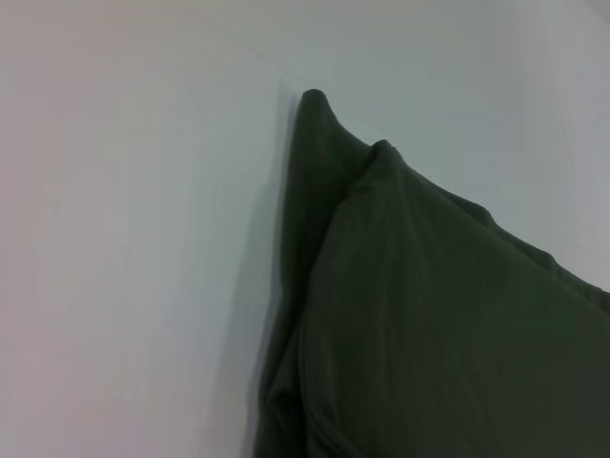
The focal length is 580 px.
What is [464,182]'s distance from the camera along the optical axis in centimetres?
39.2

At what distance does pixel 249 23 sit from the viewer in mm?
333

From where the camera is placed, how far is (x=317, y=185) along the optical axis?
29.6 centimetres

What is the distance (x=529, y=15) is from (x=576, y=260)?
38.0cm

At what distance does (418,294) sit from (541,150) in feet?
0.90

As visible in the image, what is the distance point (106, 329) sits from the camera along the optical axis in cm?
19.5

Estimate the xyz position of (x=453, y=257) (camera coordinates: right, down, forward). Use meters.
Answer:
(0.090, 0.014, 0.338)

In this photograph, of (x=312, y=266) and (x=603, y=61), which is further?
(x=603, y=61)

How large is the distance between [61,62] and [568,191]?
41.5cm

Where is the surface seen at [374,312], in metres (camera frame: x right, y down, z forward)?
(0.035, 0.037, 0.270)

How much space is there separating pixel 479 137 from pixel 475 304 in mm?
166

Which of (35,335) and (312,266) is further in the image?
(312,266)

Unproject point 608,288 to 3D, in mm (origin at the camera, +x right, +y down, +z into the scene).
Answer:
(235, 42, 445)

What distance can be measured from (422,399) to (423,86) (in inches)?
9.75

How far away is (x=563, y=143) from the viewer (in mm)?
545

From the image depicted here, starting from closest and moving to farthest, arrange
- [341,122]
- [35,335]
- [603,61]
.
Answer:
[35,335], [341,122], [603,61]

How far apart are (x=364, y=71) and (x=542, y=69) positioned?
1.070ft

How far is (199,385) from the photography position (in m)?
0.20

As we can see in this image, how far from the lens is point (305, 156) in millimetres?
302

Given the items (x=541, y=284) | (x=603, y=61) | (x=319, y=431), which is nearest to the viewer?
(x=319, y=431)

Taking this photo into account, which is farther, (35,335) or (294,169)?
(294,169)

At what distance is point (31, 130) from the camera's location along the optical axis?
8.45 inches

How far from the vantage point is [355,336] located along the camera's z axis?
255 millimetres
